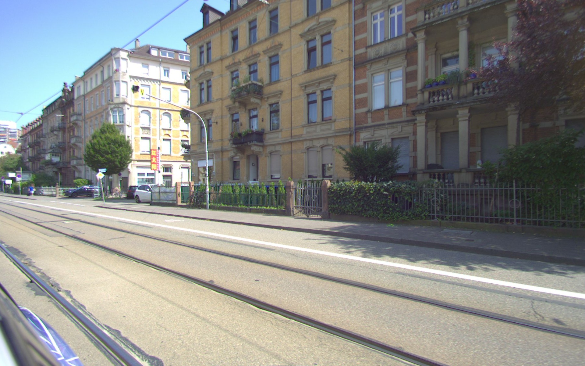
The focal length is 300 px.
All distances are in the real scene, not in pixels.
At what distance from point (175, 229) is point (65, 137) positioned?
65.7 meters

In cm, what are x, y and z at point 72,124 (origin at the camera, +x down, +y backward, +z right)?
(-997, -5407, -3824)

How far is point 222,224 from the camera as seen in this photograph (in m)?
12.0

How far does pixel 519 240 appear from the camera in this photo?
754cm

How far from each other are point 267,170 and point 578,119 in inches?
683

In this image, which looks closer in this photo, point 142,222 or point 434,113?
point 142,222

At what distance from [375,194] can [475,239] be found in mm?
3873

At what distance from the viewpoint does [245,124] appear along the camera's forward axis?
25107mm

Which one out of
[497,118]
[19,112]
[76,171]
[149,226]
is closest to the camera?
[149,226]

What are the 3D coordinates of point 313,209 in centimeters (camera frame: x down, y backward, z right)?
(116, -1302, 108)

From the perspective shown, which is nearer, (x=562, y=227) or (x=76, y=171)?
(x=562, y=227)

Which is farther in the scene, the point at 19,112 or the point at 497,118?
the point at 19,112

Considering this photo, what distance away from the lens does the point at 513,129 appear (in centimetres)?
1318

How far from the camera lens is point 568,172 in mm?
7704

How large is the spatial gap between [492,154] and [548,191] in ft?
21.3

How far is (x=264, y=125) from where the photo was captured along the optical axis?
23.6 meters

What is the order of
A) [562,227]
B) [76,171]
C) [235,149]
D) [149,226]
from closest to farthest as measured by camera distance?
1. [562,227]
2. [149,226]
3. [235,149]
4. [76,171]

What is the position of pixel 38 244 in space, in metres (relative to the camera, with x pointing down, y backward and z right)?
(1.51, -7.59, -6.23)

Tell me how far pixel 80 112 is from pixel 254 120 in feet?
148

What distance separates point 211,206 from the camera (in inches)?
699

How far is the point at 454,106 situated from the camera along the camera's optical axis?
12974 mm

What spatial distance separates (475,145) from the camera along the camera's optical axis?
46.6ft

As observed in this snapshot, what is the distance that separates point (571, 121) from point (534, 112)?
3516 millimetres
